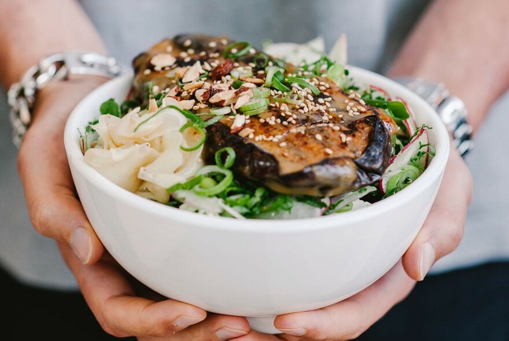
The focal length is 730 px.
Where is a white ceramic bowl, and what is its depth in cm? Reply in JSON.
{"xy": [255, 245], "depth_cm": 27.1}
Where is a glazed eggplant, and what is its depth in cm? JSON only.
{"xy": [269, 115], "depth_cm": 31.2}
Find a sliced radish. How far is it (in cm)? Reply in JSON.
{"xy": [407, 157], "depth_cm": 32.6}
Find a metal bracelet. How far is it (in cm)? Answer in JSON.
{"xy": [51, 73], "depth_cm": 42.5}
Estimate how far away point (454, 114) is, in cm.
43.2
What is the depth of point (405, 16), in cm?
53.4
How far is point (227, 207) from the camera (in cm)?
28.4
